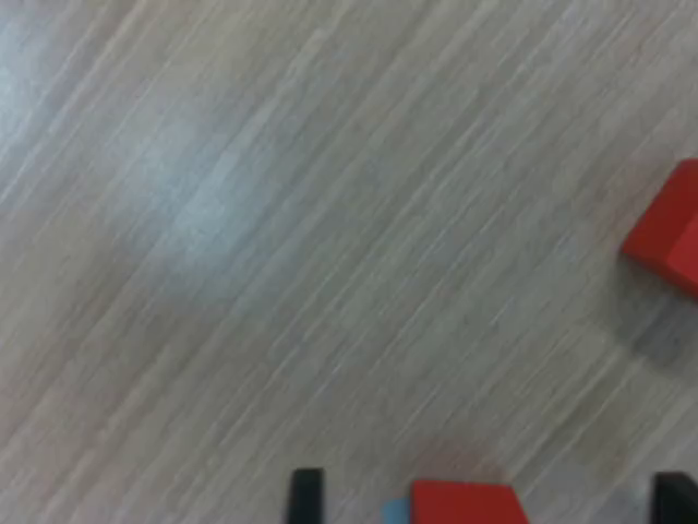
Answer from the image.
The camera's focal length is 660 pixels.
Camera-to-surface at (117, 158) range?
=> About 16.1cm.
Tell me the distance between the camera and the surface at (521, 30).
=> About 15.5cm.
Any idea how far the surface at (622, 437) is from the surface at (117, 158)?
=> About 14.0cm.
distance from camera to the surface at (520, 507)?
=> About 15.7cm.
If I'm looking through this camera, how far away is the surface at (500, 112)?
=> About 15.7cm.
